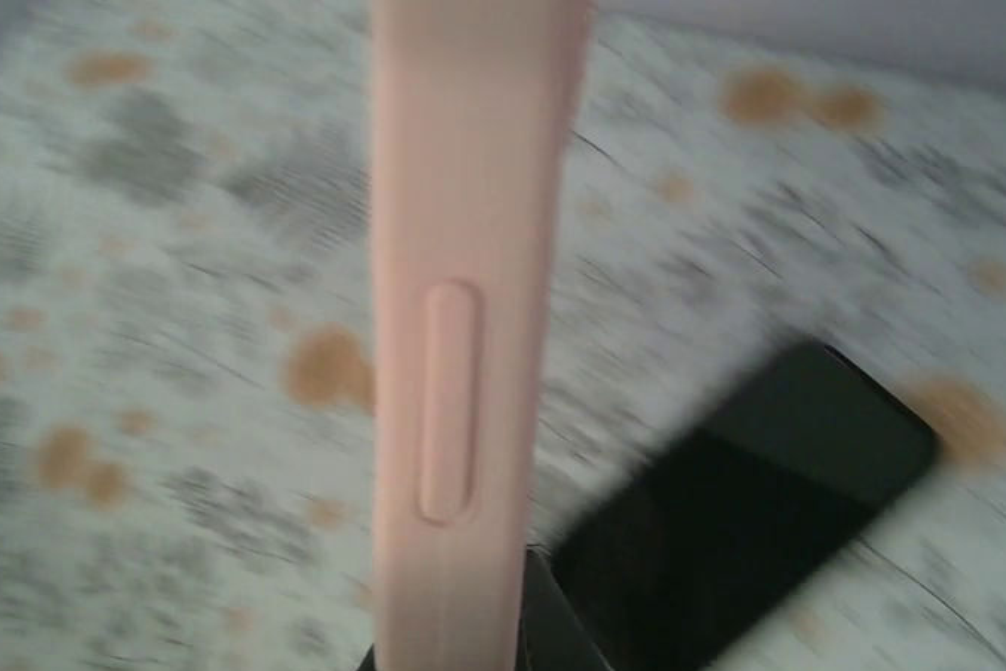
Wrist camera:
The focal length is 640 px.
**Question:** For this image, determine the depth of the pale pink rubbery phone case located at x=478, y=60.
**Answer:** 4.1 centimeters

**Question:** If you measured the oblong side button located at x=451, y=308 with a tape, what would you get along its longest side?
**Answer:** 1.9 centimeters

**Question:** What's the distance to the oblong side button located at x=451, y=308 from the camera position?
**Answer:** 4.5 centimeters

